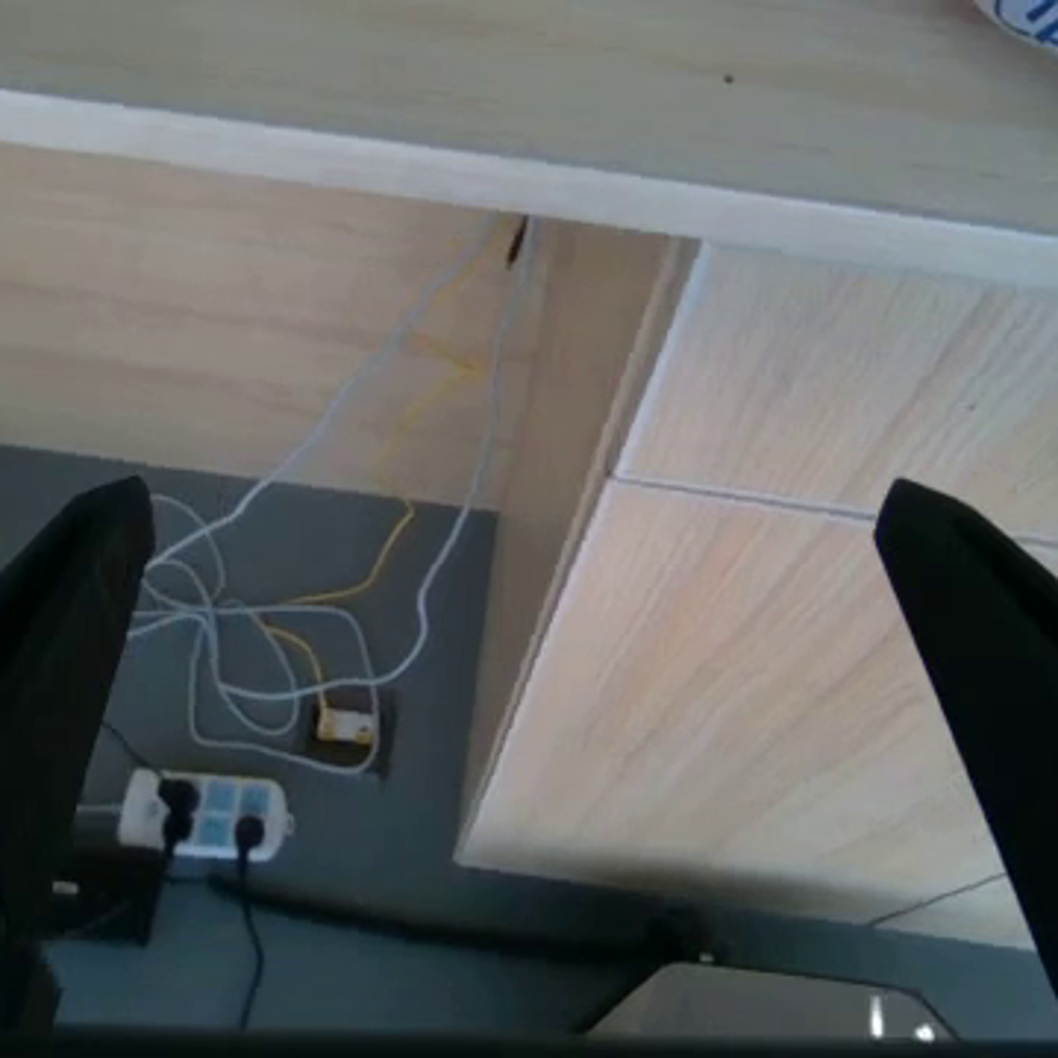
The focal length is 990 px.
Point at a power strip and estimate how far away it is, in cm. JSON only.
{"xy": [233, 794], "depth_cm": 102.4}
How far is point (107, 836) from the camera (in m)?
1.006
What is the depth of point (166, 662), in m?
1.093
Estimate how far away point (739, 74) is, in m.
0.310
